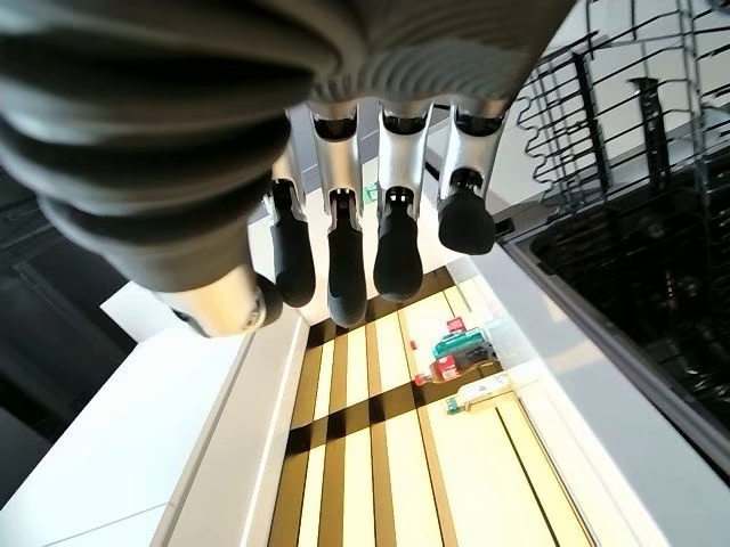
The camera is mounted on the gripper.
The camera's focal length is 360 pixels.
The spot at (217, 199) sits 0.062 meters from the camera.
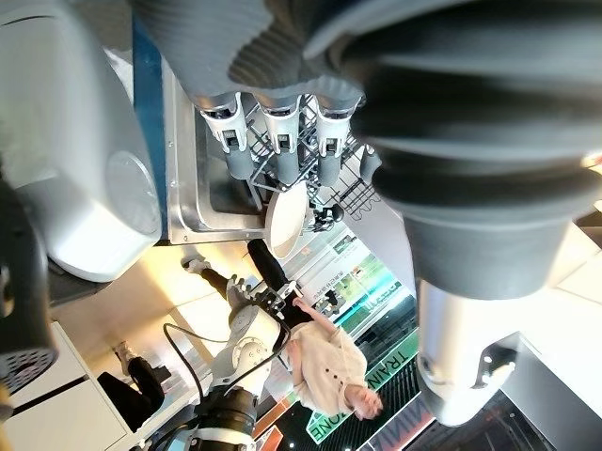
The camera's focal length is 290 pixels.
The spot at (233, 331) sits 0.421 meters from the camera.
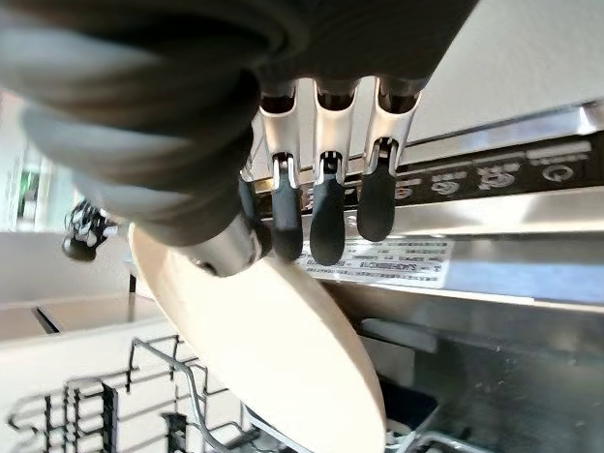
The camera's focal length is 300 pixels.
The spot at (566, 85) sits 0.142 meters from the camera.
